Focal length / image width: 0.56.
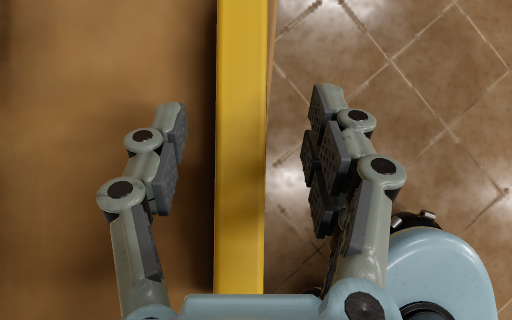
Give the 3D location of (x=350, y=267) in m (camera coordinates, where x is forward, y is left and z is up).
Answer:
(0.071, -0.023, -0.026)

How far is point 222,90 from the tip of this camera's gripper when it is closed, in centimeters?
3.1

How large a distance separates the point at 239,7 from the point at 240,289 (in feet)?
0.51

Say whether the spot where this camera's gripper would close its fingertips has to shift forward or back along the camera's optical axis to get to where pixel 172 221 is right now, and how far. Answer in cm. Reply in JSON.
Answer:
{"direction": "forward", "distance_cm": 6.6}

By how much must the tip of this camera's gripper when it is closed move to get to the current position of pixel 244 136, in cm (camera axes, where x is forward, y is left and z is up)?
(1.6, 0.2, -0.2)

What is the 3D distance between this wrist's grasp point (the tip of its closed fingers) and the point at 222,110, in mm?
24

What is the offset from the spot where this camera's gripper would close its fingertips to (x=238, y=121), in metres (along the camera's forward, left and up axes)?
(0.016, 0.005, 0.006)

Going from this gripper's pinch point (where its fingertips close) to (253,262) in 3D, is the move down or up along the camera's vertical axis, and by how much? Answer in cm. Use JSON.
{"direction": "down", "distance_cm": 7.2}

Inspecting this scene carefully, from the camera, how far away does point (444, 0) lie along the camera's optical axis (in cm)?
97.1

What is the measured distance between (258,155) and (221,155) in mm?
20

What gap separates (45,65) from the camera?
20.3 cm

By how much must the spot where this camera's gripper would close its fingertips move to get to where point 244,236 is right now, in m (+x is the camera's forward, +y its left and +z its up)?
(0.017, 0.002, -0.057)

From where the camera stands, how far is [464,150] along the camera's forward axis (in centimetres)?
98.6

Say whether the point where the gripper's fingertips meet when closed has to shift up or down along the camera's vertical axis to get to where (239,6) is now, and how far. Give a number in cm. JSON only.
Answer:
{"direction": "up", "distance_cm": 6.8}

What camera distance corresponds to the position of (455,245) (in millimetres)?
717

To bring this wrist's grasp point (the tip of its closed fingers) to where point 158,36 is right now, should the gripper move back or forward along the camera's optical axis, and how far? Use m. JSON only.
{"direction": "forward", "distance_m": 0.063}

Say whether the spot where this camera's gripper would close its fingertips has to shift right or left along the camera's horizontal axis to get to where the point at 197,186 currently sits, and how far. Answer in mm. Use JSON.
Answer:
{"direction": "left", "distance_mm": 38}

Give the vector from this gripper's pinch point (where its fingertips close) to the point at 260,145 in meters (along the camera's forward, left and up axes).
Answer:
(0.018, -0.007, -0.007)

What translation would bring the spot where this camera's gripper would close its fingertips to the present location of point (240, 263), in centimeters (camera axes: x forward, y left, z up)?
(1.8, 0.4, -7.2)
